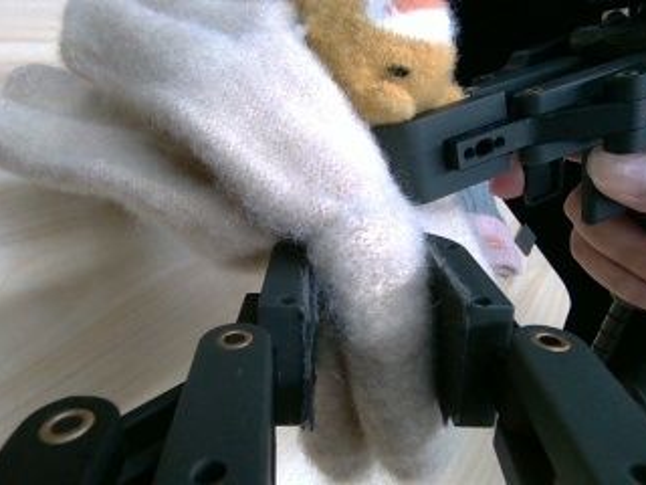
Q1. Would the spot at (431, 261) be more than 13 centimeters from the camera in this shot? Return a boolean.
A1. false

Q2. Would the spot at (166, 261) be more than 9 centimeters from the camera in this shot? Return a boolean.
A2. true

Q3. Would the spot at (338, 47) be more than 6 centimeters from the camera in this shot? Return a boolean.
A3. true

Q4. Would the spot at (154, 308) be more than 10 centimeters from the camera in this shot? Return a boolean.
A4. true

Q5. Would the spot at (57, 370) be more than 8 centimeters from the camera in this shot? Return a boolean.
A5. true

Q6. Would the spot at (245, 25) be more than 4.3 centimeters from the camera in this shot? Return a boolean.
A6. true

